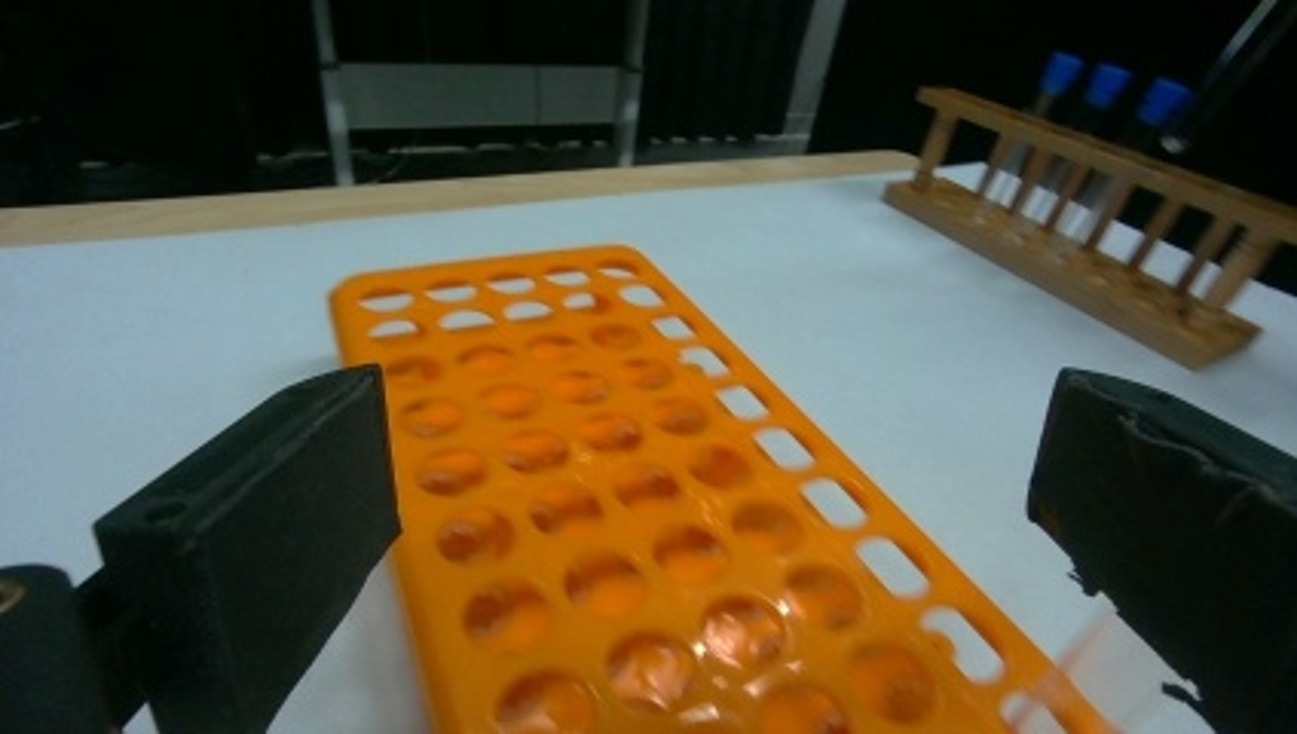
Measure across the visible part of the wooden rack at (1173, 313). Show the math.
Real span ≈ 21.6 cm
Opposite edges: (914, 172), (1240, 288)
Span in pixels = √((1240 − 914)² + (288 − 172)²) = 346 px
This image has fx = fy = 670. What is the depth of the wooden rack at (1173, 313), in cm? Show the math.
Distance = focal length × real span ÷ span in pixels = 670 × 21.6 ÷ 346 = 41.8 cm
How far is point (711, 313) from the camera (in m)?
0.346
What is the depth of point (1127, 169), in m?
0.372
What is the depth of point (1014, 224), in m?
0.466
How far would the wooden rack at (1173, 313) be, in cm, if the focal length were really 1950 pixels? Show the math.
Distance = focal length × real span ÷ span in pixels = 1950 × 21.6 ÷ 346 = 121.7 cm
